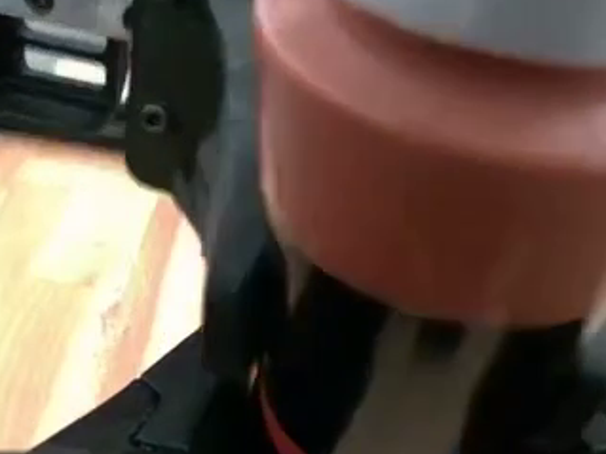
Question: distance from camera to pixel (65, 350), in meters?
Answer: 0.366 m.

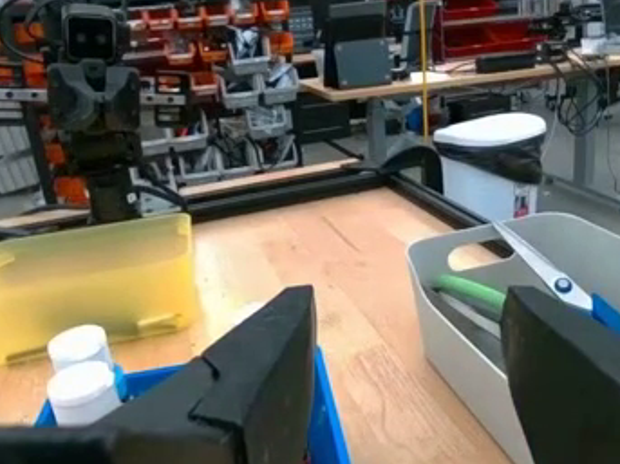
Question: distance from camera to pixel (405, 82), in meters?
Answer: 2.406 m.

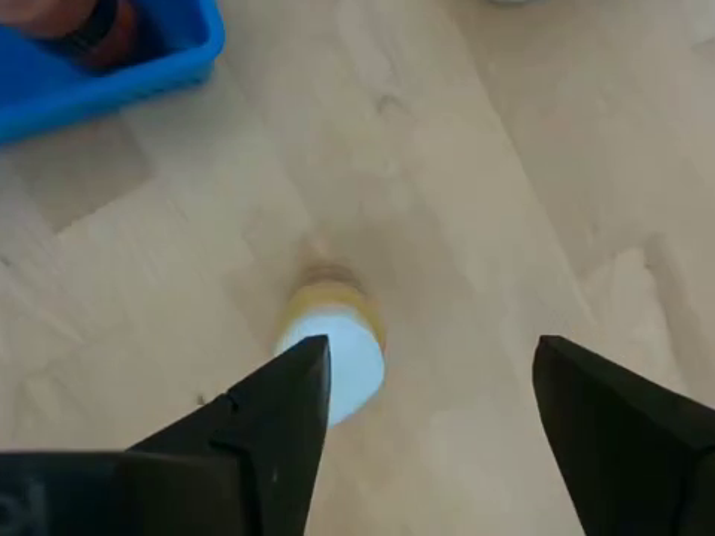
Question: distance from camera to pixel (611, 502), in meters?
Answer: 0.073 m.

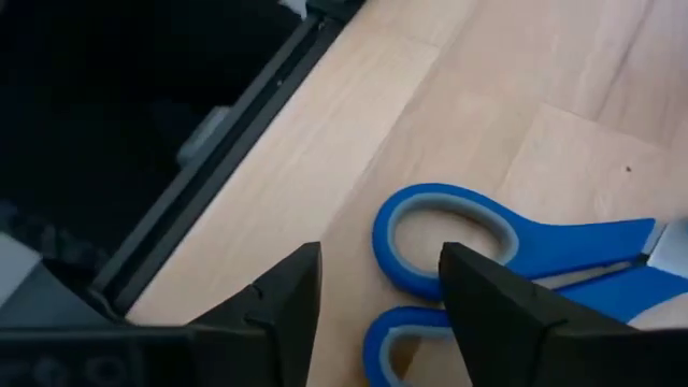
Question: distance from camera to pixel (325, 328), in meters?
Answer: 0.111 m.

